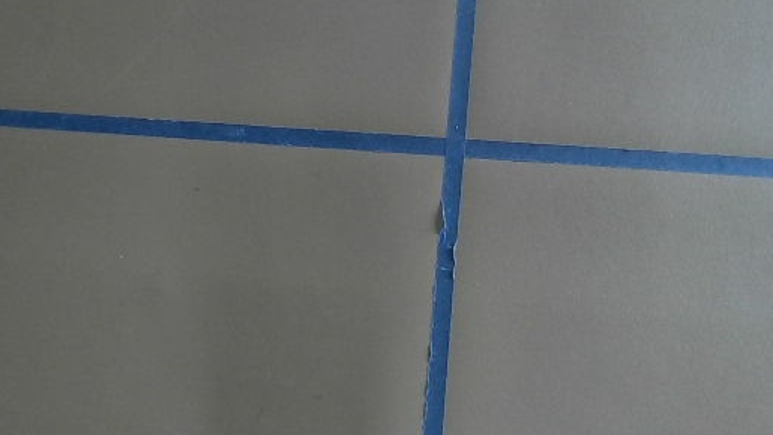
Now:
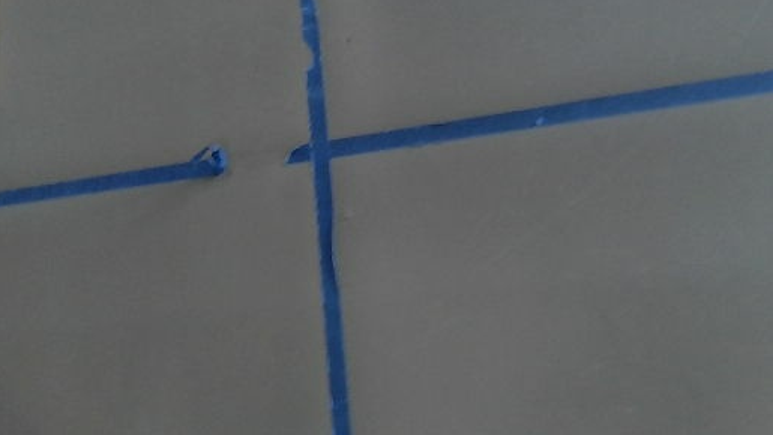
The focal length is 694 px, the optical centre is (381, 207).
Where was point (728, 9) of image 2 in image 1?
[107, 61]
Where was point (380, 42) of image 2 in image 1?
out of view
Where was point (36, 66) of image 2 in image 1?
out of view
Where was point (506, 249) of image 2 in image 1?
out of view
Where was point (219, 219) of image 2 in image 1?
out of view
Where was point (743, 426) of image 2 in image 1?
[36, 385]
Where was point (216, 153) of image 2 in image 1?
out of view
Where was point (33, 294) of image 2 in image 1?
out of view
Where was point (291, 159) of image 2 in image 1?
out of view
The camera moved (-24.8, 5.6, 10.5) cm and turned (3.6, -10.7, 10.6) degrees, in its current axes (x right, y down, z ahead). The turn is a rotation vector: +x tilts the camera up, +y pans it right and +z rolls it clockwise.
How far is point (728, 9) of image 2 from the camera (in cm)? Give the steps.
In image 1: (107, 61)
Lens distortion: small
With the camera's turn undone = (107, 61) rotated by (-3.6, 10.7, -10.6) degrees = (233, 150)
Parallax in x = 233 - 728 = -495 px
Pixels from centre = 233 - 381 = -148 px
Depth = (focal length · move right - pixels from centre · move ahead) / parallax = (694 · (-24.8) - (-148) · 10.5) / (-495) = (-17211.2 - (-1554)) / (-495) = -15657.2 / (-495) = 31.6 cm
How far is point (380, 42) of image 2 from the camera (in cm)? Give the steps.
In image 1: out of view, so can't triangulate
Depth by eye ≈ 36.2 cm
